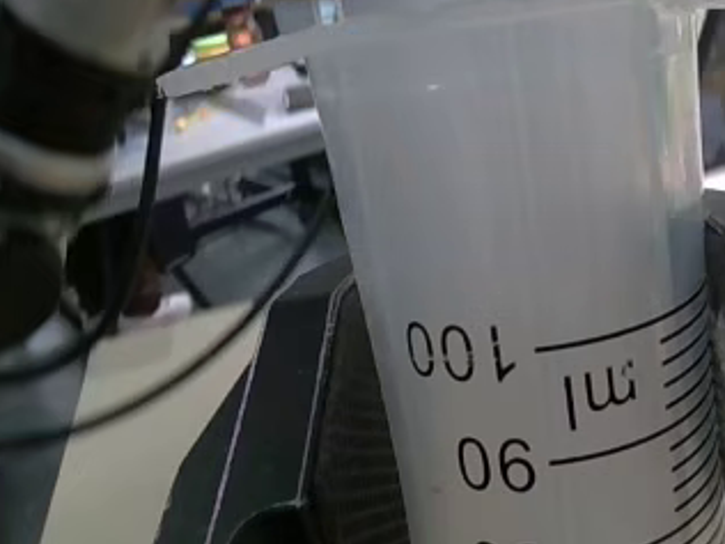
Question: what is distance of the spot at (x=21, y=338) to the camera
A: 47.1 inches B: 25.2 inches C: 13.5 inches D: 88.0 inches
Answer: C

Question: I need to know which is nearer the camera, the spot at (x=707, y=260) or the spot at (x=44, y=14).
A: the spot at (x=44, y=14) B: the spot at (x=707, y=260)
Answer: B

Question: What distance is the spot at (x=515, y=315) from the camera at?
A: 2.9 inches B: 1.5 inches
Answer: A

Question: In this picture, how far from the camera is the spot at (x=581, y=253)?
A: 17.1 inches B: 9.4 inches C: 5.1 inches D: 2.8 inches
Answer: D

Question: How far away does the spot at (x=625, y=290) sit from the point where this was shot?
A: 2.9 inches B: 6.2 inches
Answer: A

Question: Tell me the distance between the camera and the spot at (x=382, y=198).
A: 6.0 inches B: 11.9 inches C: 1.5 inches D: 3.0 inches
Answer: D

